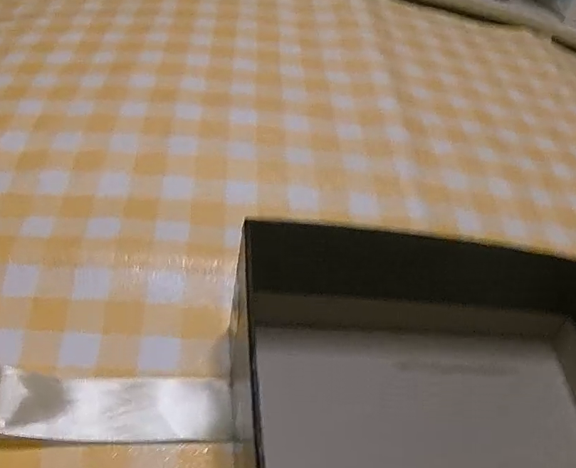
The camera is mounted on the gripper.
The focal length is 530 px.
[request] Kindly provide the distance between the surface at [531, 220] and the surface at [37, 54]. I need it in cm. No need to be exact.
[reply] About 43 cm.
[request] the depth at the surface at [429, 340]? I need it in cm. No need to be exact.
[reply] About 27 cm.
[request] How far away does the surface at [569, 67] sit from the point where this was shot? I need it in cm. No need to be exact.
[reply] About 59 cm.
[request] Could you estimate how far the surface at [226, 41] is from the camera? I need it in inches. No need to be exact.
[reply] About 18 in.
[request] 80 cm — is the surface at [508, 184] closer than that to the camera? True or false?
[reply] True.
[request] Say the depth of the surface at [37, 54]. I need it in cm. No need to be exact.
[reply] About 41 cm.
